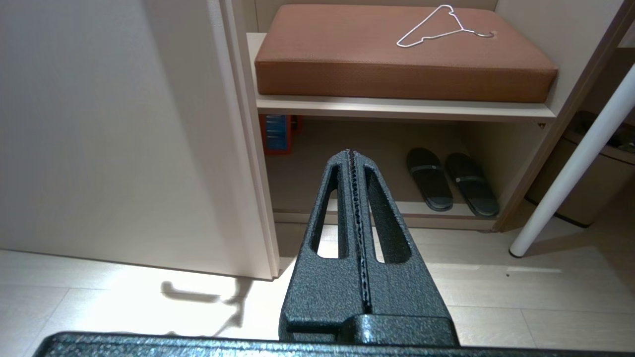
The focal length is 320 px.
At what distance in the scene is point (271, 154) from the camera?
1188 millimetres

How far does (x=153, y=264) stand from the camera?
915 millimetres

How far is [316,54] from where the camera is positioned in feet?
2.432

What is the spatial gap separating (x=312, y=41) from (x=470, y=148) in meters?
0.731

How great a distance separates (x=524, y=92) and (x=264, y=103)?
61.3cm

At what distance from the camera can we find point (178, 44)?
1.534 ft

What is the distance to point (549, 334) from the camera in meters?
0.794

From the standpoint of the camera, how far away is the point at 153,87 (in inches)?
20.53

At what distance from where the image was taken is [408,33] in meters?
0.842

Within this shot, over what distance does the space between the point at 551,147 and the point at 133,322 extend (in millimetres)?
1142

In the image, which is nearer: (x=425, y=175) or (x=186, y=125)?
(x=186, y=125)

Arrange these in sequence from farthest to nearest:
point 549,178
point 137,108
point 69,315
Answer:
point 549,178 → point 69,315 → point 137,108

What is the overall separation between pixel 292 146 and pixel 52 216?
0.743m

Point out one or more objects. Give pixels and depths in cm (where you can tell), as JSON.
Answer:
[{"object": "wire hanger", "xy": [439, 24]}, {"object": "floor", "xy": [496, 307], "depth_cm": 84.5}, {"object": "brown cushion", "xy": [396, 55], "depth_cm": 74.6}]

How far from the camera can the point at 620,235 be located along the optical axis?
1.019 metres

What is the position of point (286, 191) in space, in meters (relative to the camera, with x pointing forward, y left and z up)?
(1.070, 0.104, -0.046)

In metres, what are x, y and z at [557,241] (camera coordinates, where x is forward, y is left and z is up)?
(0.993, -0.754, -0.201)

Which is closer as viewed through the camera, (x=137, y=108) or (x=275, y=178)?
(x=137, y=108)
